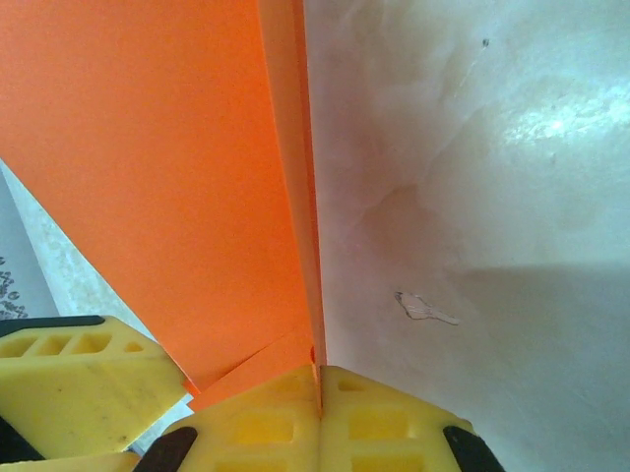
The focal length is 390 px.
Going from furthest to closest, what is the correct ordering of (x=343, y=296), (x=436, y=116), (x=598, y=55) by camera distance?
1. (x=343, y=296)
2. (x=436, y=116)
3. (x=598, y=55)

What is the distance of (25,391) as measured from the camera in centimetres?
11.5

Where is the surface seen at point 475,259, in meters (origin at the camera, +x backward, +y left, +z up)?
(-0.082, -0.034, -0.004)

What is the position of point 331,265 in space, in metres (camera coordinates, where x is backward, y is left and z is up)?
(-0.114, -0.005, -0.008)

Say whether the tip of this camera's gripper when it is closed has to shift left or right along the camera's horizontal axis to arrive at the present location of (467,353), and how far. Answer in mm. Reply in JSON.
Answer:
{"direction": "right", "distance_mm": 35}

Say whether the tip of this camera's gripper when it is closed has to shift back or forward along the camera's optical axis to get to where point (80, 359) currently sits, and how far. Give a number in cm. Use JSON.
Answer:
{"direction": "forward", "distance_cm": 2.2}

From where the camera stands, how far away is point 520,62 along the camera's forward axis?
6.5cm

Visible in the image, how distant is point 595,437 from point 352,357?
2.47 inches

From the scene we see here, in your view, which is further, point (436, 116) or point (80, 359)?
point (80, 359)

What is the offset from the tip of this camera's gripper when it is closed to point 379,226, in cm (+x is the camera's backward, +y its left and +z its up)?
(-0.4, -1.5, 3.9)

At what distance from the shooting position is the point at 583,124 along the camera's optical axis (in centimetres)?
6.1

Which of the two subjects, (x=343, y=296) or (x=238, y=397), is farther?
(x=343, y=296)

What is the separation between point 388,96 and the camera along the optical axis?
0.084 meters

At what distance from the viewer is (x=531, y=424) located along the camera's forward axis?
84 mm

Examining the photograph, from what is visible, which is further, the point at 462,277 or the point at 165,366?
the point at 165,366

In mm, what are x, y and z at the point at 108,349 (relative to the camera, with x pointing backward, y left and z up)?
(-120, 64, -34)

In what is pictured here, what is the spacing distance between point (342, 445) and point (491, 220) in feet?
0.165

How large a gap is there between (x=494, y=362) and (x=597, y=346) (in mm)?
21

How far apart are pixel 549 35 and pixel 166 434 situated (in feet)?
0.291

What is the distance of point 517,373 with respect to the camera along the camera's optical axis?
0.083 meters

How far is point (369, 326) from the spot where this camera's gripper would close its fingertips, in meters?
0.026

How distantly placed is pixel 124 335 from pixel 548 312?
0.121 m

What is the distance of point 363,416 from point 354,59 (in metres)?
0.075

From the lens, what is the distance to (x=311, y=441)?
60 millimetres

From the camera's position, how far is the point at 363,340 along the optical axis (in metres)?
0.115

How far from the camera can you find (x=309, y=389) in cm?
7.7

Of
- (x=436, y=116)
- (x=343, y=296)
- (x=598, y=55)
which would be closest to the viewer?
(x=598, y=55)
